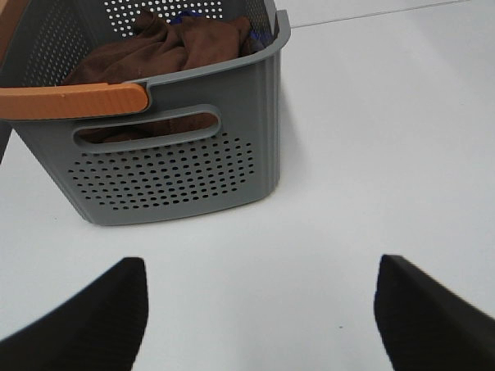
Are both of these false from the camera's view: 'the orange handle near (73, 101) is right of the gripper' and 'the gripper is left of the orange handle near (73, 101)'?
Yes
If you were moving the orange handle near (73, 101) instead, would you move it right or left, as the camera sees it, to put it dead centre?
Right
If arms enter from the left and right edges of the photo and the nearer arm always does the grasp, should the left arm take the brown towel near (160, 52)?
Yes
